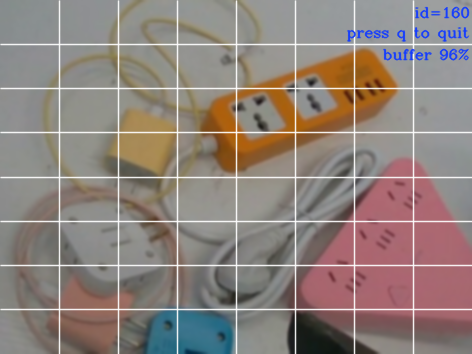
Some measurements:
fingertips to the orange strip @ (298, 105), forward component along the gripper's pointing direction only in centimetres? 25.3 cm
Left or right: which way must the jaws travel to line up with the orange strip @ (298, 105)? Right
